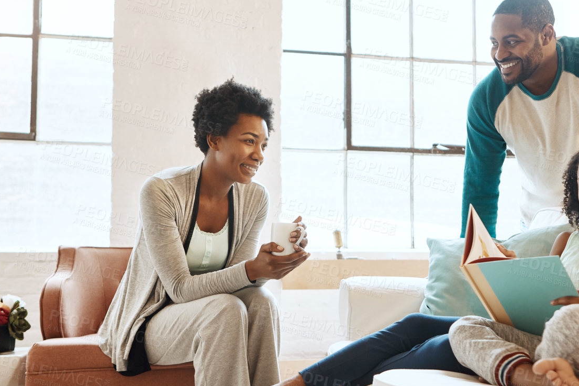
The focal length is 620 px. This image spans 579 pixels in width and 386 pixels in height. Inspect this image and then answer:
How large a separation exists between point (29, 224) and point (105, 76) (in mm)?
904

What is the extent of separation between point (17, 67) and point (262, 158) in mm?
2088

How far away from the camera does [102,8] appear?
3574 millimetres

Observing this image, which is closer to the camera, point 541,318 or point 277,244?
point 541,318

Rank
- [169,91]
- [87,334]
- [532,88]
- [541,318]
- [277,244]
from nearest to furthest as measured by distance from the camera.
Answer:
[541,318], [277,244], [532,88], [87,334], [169,91]

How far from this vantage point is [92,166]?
11.4ft

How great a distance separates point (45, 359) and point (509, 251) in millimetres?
1547

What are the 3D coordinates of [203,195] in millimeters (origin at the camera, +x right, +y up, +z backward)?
(-288, -10, -2135)

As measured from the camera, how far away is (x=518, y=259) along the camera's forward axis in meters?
1.10

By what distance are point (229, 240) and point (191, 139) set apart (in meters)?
1.32

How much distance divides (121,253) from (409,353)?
169 cm

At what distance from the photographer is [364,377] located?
5.06 feet

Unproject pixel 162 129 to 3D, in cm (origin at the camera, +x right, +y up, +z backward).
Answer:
(-66, 33, -330)

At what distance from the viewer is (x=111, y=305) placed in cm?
216

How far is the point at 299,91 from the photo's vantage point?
361 centimetres

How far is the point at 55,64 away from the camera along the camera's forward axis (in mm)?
3518

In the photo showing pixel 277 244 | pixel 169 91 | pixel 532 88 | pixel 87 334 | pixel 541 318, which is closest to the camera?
pixel 541 318

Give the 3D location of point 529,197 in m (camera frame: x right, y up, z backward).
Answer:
(0.95, -0.02, -2.38)

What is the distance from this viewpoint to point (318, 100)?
363 centimetres

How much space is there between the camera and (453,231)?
3.62 m

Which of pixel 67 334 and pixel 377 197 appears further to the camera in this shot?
pixel 377 197

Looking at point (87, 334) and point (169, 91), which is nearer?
point (87, 334)

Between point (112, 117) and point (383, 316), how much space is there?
2.00 m
